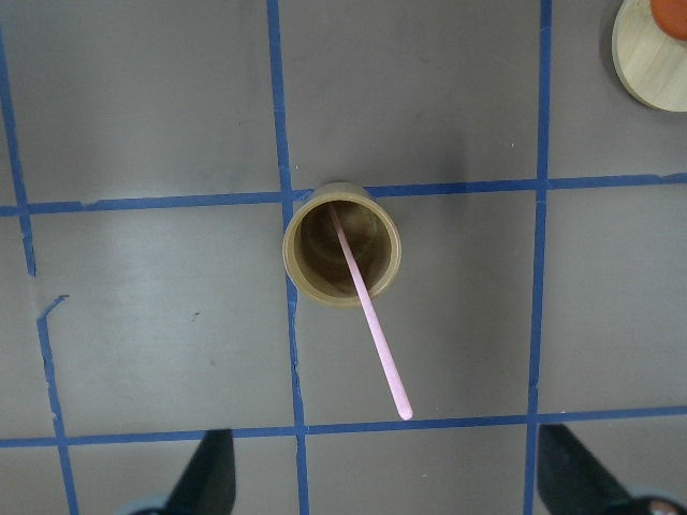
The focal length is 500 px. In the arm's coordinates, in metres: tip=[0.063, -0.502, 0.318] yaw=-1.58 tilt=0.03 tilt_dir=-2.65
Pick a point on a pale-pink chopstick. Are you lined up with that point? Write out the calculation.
Pale-pink chopstick: pixel (394, 381)
Going straight down, the gripper lands at: (358, 298)
Offset right in the picture ≈ 0.016 m
Offset up in the picture ≈ -0.027 m
Picture right, in the arm's axes = (cos(yaw), sin(yaw)) = (cos(-1.58), sin(-1.58)) = (-0.009, -1.000)
Picture up, in the arm's axes = (-sin(yaw), cos(yaw)) = (1.000, -0.009)
Move = offset right * picture right + offset up * picture up = 0.016 * (-0.009, -1.000) + (-0.027) * (1.000, -0.009) = (-0.027, -0.016) m
Target = tip + move = (0.063, -0.502) + (-0.027, -0.016) = (0.036, -0.518) m
Distance to move = sqrt((-0.027)^2 + (-0.016)^2) = 0.031 m
Lined up (within 0.02 m)? 0.031 >= 0.02, so no
